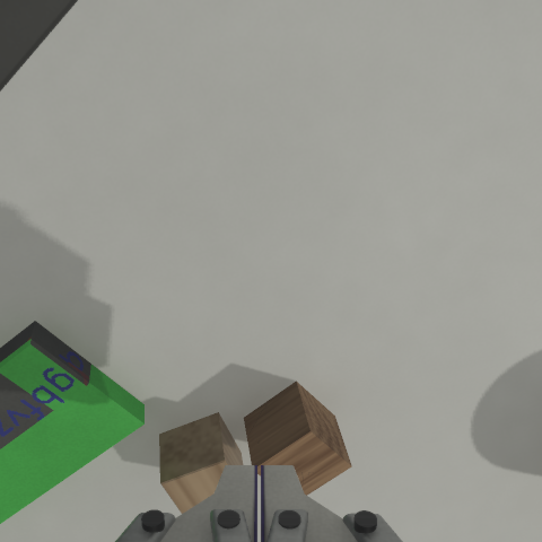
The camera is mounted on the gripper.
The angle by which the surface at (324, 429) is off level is 90 degrees.
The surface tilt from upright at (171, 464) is 0 degrees.
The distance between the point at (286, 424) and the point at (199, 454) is 26 mm.
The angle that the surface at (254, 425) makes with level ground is 90 degrees.
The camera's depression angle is 57 degrees.
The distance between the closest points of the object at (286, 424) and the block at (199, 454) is 6 mm.
